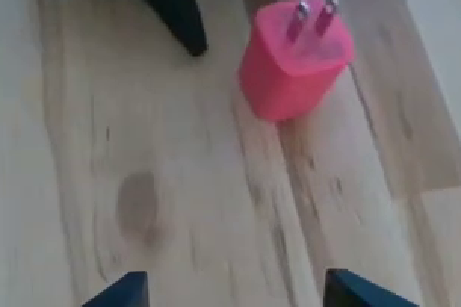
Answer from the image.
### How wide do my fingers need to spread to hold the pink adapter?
~4.9 centimetres

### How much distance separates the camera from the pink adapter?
~18.8 centimetres

